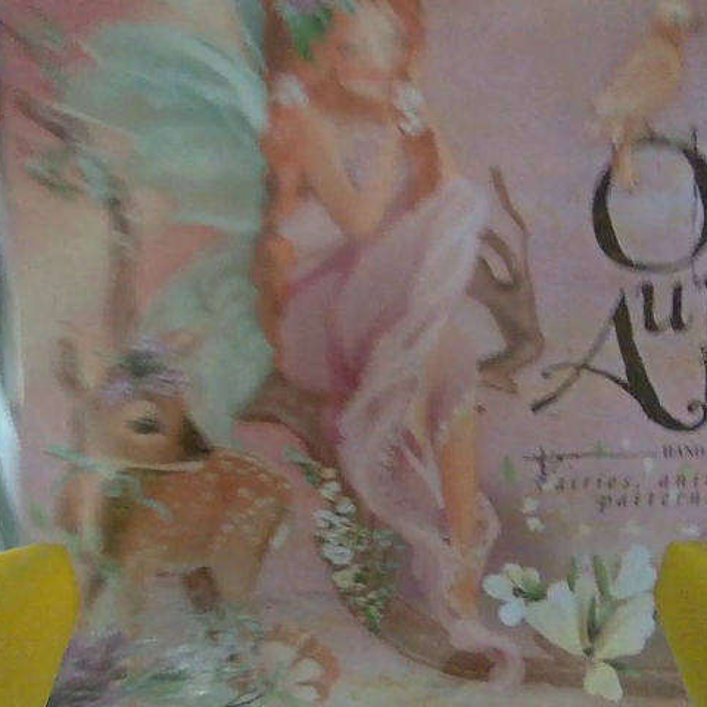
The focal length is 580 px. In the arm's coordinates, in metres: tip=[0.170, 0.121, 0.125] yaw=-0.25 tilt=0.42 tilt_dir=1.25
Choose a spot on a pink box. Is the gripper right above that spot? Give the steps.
Pink box: at (383, 296)
Going straight down, the gripper lands at: (360, 508)
Error right in the picture ≈ 0.006 m
Error up in the picture ≈ 0.047 m
Picture right, in the arm's axes = (cos(yaw), sin(yaw)) = (cos(-0.25), sin(-0.25)) = (0.969, -0.247)
Picture up, in the arm's axes = (-sin(yaw), cos(yaw)) = (0.247, 0.969)
Move = error right · picture right + error up · picture up = 0.006 · (0.969, -0.247) + 0.047 · (0.247, 0.969) = (0.017, 0.044) m
Target = tip + move = (0.170, 0.121) + (0.017, 0.044) = (0.187, 0.165) m
Length of the move = √(0.017² + 0.044²) = 0.047 m
Lined up (within 0.02 m)? 0.047 ≥ 0.02, so no
